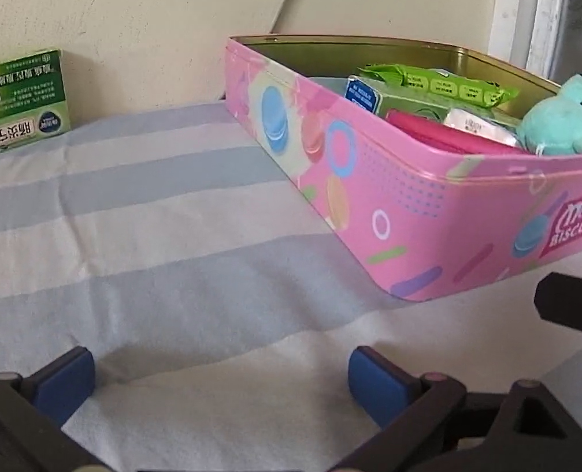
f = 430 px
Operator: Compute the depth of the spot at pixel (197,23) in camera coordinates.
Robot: 360 millimetres.
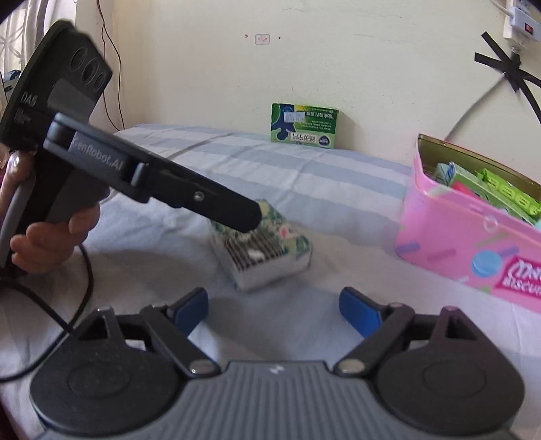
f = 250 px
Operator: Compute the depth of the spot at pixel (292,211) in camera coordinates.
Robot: 238 millimetres.
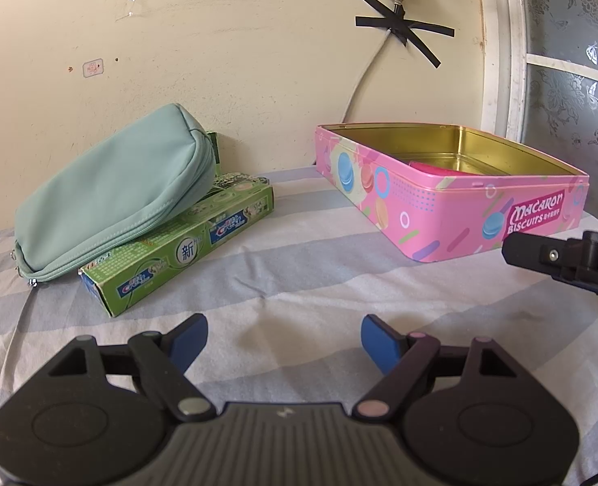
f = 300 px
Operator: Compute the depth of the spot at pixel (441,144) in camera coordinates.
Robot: 491 millimetres.
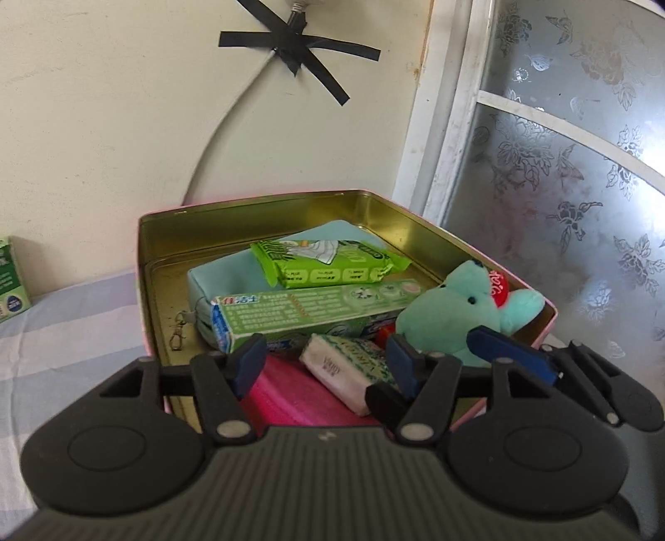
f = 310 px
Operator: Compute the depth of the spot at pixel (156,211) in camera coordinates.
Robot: 295 millimetres.
